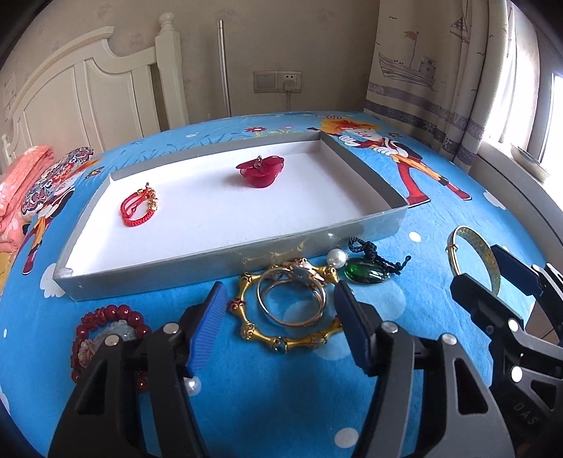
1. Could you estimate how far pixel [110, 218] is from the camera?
7.3 inches
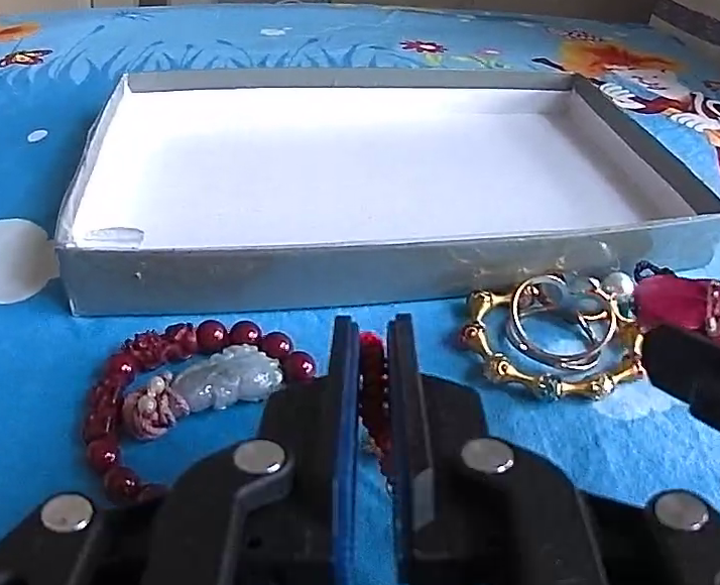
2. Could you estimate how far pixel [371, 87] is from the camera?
14.1 inches
